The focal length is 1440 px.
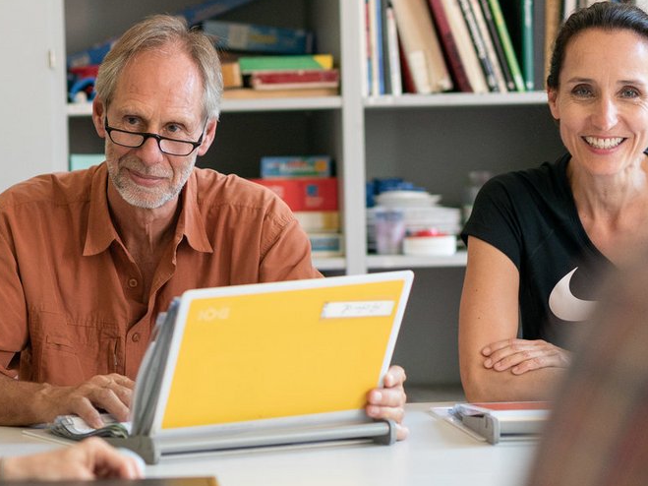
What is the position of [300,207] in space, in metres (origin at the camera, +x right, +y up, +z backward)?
(-0.06, 0.08, -3.45)

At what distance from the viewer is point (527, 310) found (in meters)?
2.69

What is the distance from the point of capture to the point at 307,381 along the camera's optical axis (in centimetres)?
184

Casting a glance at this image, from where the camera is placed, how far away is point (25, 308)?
2535mm

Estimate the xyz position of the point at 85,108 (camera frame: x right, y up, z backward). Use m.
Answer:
(-0.55, 0.31, -3.33)

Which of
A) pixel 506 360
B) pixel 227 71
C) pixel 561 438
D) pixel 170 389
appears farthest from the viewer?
pixel 227 71

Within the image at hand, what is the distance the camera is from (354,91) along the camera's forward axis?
3394 mm

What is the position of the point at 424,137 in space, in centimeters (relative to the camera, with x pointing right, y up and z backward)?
(26, 27, -382)

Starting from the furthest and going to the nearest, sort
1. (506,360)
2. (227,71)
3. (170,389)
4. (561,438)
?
(227,71) → (506,360) → (170,389) → (561,438)

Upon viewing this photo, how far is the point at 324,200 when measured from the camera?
3.46 metres

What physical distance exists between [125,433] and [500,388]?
685 mm

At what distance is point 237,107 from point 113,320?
915 millimetres

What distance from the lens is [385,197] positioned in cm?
347

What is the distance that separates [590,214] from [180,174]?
0.75 meters

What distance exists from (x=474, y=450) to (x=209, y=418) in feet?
1.14

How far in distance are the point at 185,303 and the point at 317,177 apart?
1.83 m

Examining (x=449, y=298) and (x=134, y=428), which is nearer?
(x=134, y=428)

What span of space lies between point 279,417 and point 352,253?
1.58 meters

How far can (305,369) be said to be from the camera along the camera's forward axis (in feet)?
5.99

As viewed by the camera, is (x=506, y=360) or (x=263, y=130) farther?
(x=263, y=130)

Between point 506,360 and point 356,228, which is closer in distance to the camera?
point 506,360

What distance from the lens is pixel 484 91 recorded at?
3.46 metres

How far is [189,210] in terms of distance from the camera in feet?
8.56
